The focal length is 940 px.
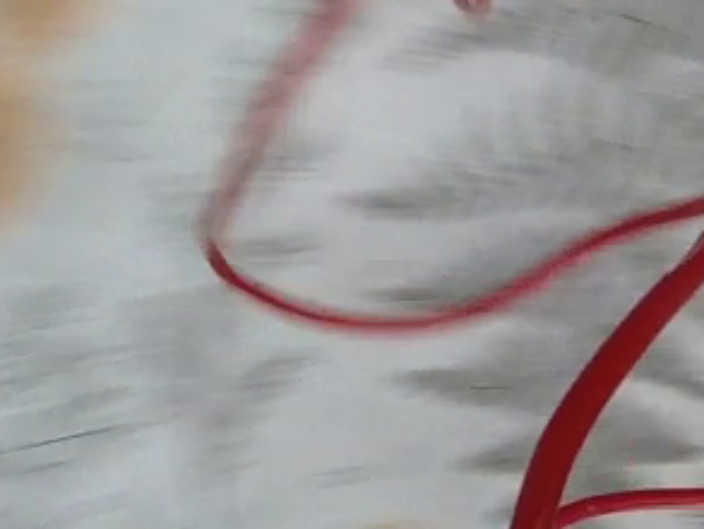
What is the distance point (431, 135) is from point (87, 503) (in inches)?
4.16

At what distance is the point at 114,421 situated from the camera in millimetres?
207

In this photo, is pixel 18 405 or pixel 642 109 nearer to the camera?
pixel 642 109

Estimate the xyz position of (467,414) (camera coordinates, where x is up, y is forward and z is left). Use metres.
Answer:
(-0.030, 0.188, -0.023)

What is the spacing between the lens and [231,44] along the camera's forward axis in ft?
0.667

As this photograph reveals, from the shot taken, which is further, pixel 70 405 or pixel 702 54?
pixel 70 405

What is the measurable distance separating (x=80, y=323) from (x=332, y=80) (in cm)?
7.4

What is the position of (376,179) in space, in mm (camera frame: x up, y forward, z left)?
(18, 195, -5)

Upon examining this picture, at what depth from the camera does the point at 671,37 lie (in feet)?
0.594

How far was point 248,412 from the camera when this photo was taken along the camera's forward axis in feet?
0.655

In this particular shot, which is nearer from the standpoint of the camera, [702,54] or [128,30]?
[702,54]

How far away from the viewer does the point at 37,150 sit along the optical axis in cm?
21.3

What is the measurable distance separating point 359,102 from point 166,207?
0.047 m

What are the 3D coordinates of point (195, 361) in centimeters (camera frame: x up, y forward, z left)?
(-2.0, 20.3, 3.2)

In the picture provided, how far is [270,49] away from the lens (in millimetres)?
201

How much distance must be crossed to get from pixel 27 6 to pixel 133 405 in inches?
3.55

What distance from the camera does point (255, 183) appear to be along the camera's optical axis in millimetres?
201

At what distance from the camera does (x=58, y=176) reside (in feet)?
0.694

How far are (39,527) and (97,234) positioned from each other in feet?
0.207

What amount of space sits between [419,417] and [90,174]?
8.8cm

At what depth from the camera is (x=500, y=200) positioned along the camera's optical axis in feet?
0.618
